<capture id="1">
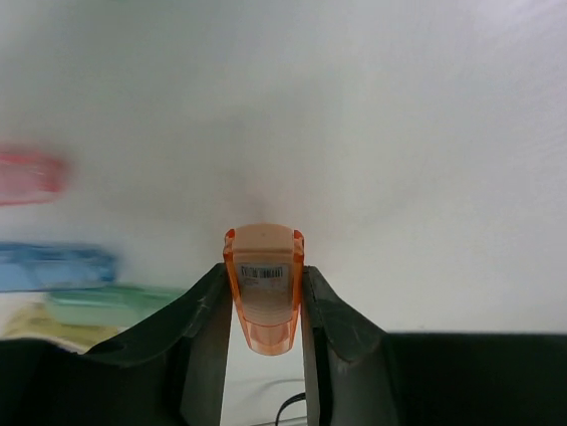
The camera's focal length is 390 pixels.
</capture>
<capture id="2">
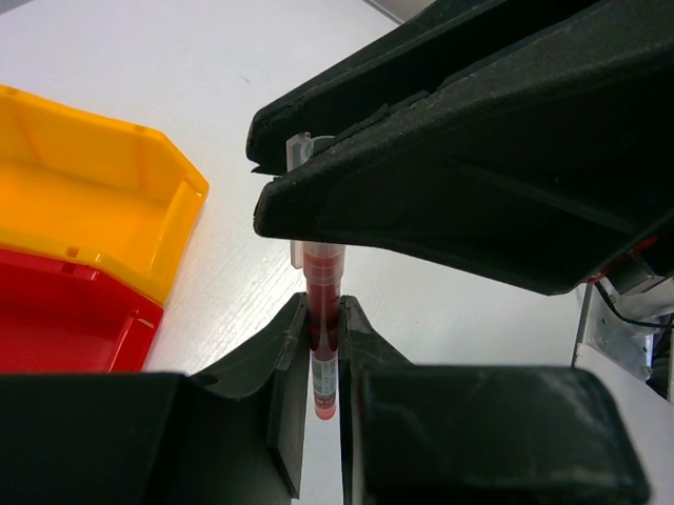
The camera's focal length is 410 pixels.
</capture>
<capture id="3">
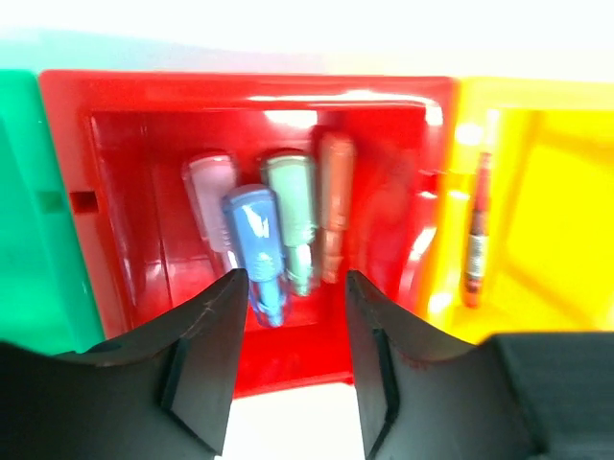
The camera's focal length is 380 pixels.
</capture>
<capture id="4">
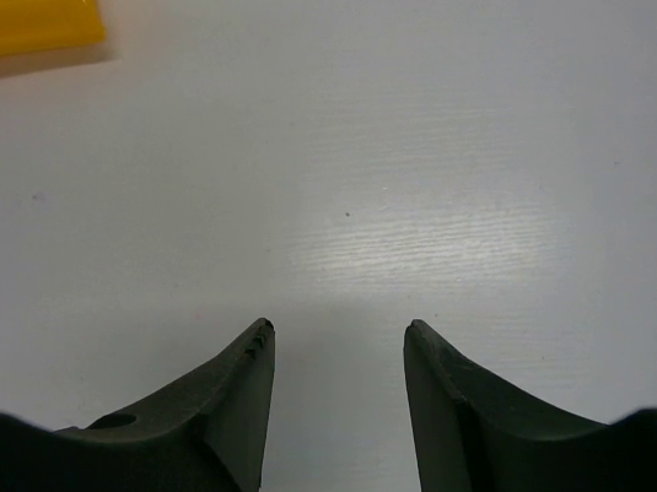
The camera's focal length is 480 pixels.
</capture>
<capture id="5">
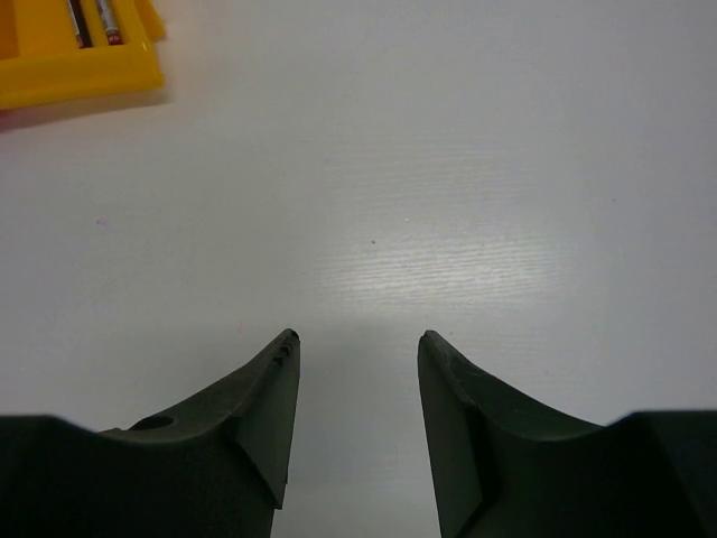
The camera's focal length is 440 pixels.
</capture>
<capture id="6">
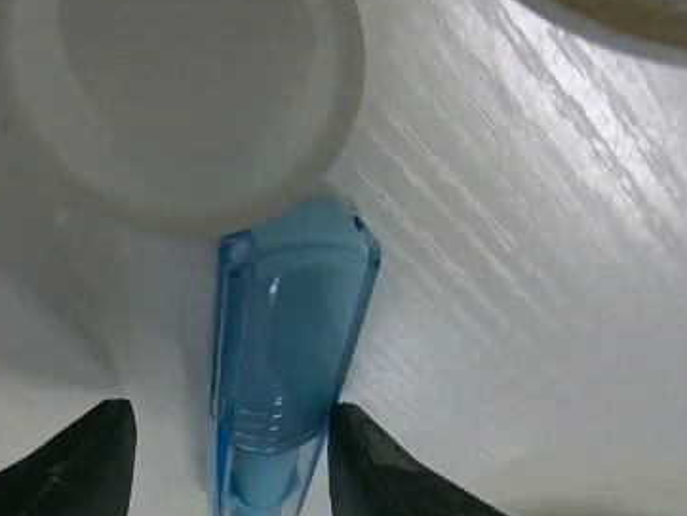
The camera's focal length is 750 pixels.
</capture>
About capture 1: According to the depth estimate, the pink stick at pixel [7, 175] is 15 centimeters from the camera.
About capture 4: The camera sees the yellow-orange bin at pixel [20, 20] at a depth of 29 centimeters.
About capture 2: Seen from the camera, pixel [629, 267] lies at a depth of 10 centimeters.
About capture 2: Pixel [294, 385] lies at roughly 9 centimeters from the camera.
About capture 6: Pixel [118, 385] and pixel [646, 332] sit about 10 centimeters from each other.
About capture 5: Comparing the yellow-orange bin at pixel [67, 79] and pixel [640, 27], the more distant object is pixel [640, 27].
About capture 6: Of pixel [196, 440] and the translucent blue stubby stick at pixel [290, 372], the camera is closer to the translucent blue stubby stick at pixel [290, 372].
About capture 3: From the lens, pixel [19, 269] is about 18 centimeters away.
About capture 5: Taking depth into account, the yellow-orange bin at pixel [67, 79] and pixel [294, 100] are 15 centimeters apart.
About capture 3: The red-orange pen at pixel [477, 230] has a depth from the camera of 22 centimeters.
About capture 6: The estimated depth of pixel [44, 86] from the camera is 11 centimeters.
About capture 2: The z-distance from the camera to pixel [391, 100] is 9 centimeters.
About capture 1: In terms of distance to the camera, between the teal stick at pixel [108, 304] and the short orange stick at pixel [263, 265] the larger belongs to the teal stick.
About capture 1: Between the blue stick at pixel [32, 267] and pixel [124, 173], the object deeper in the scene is the blue stick at pixel [32, 267].
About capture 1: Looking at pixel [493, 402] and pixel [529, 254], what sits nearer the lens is pixel [493, 402].
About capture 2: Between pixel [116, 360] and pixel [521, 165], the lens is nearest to pixel [521, 165].
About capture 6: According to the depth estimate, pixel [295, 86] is 12 centimeters from the camera.
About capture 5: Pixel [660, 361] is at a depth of 31 centimeters.
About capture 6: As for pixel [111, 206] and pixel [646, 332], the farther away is pixel [646, 332].
